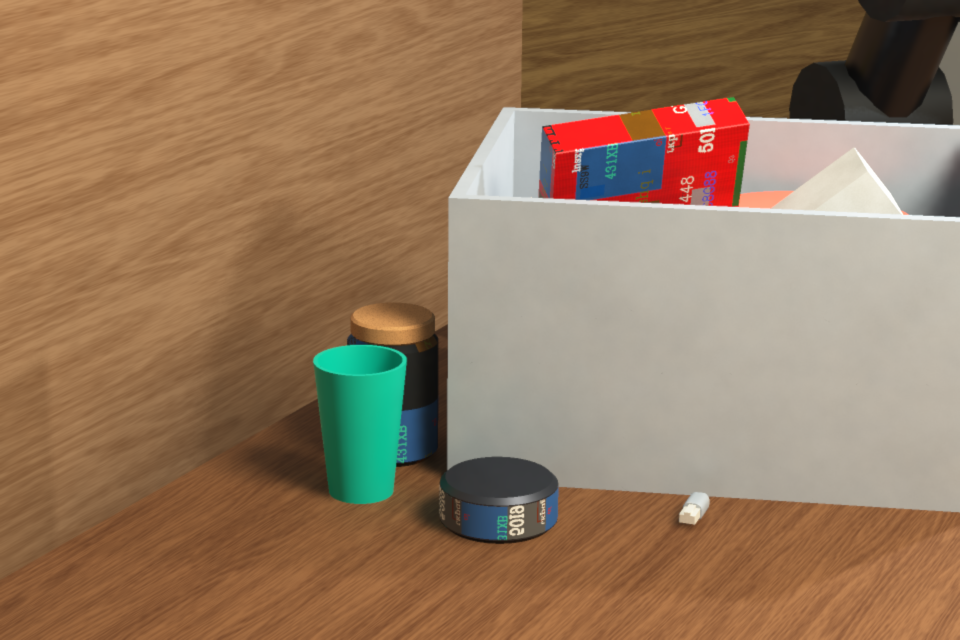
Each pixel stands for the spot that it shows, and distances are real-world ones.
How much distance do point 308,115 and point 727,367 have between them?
0.854m

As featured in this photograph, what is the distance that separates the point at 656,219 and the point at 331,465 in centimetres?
29.8

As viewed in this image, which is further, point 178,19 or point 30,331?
point 178,19

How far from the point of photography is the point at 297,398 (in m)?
2.375

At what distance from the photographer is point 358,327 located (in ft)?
5.342

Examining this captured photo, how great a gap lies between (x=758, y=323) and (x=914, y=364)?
11.5cm

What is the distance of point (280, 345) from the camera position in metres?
2.326

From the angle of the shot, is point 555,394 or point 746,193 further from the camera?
point 746,193

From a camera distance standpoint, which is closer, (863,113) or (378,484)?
(378,484)

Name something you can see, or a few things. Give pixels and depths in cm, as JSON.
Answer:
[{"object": "plug", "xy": [694, 508], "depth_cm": 155.5}, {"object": "can", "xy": [498, 500], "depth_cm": 151.0}]

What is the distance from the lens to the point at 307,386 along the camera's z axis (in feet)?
7.840

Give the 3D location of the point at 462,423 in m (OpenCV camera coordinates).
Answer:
(-0.013, 0.077, 1.616)

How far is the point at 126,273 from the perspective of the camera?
2.058 metres

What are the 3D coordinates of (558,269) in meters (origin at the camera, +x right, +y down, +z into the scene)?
(0.057, -0.037, 1.568)

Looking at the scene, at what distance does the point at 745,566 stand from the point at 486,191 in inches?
14.86

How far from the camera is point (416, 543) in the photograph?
4.990 feet

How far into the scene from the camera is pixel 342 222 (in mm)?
2402

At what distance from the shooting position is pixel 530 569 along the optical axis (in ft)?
4.861
